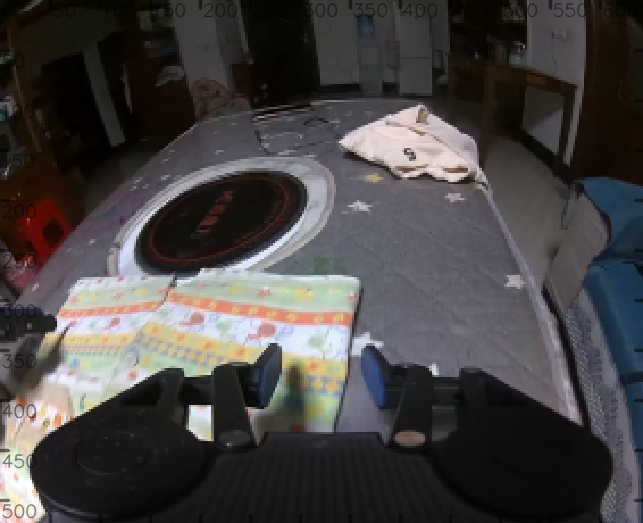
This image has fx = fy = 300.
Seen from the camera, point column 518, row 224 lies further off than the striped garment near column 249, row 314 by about 44.4 inches.
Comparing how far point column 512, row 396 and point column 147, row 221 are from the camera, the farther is point column 147, row 221.
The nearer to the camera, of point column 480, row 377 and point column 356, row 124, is point column 480, row 377.
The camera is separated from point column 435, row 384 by 3.4 inches.
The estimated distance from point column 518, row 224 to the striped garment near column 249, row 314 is 64.1 inches.
